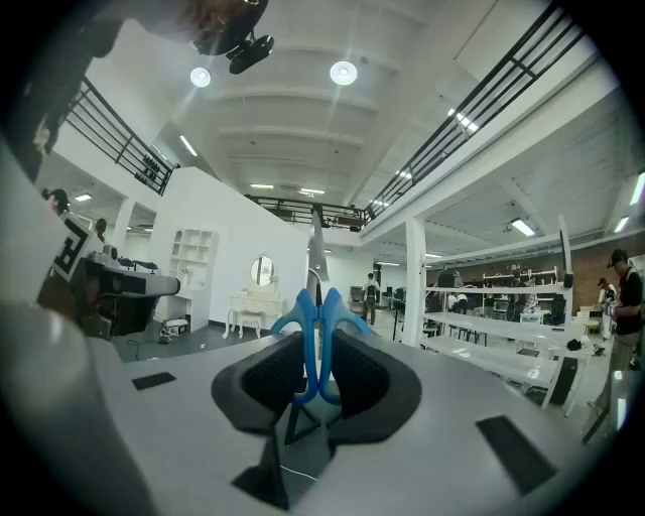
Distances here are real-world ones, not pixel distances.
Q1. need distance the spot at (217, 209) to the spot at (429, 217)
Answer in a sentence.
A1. The actual distance between the spot at (217, 209) and the spot at (429, 217) is close to 4.61 m.

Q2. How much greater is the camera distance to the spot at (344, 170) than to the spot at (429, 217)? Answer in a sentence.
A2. In this image, the spot at (344, 170) is behind the spot at (429, 217) by roughly 3.55 m.

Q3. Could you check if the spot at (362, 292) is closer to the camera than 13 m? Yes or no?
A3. yes

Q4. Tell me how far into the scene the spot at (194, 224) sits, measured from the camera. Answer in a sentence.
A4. From the lens, the spot at (194, 224) is about 2.77 m away.

